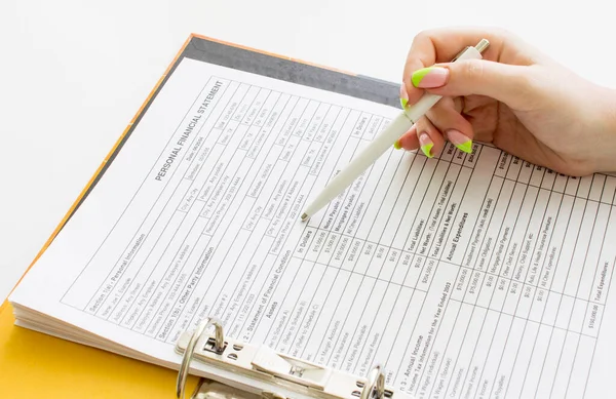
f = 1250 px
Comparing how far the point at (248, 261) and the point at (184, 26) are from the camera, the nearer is the point at (248, 261).
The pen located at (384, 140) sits 65 cm from the camera.
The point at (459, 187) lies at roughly 66 cm from the camera.
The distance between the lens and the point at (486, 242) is 64 cm.
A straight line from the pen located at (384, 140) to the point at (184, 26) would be 21 cm long.
